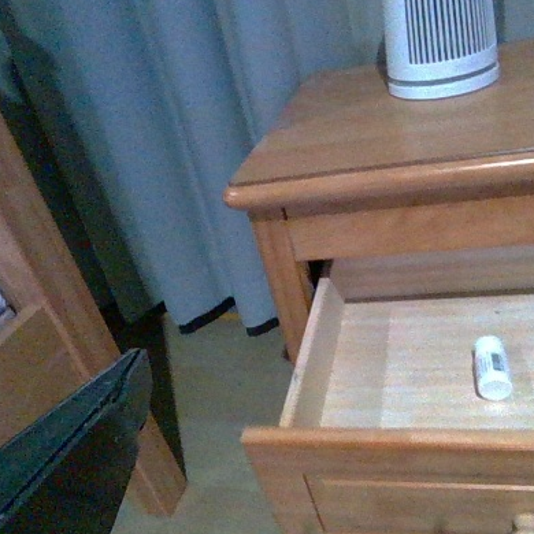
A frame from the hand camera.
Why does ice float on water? Ice is less dense than liquid water because its molecules spread out as they freeze.
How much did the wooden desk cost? Can't tell from the photo.
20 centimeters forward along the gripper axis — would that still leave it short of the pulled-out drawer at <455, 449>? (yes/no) no
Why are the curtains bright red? The curtains aren't red; they're a greyish blue.
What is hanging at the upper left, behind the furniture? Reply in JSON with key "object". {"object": "curtain"}
